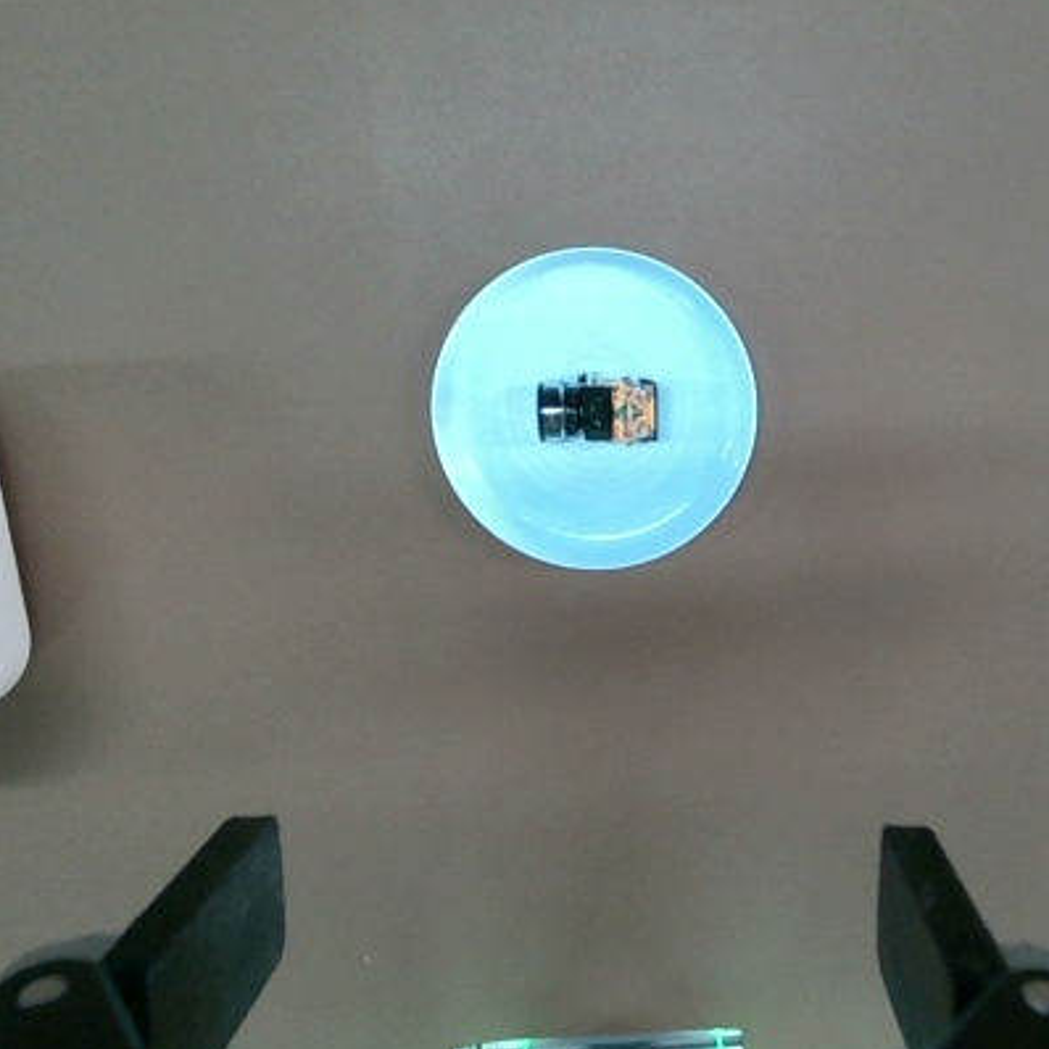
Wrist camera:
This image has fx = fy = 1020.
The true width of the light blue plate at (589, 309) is 18.3 cm.
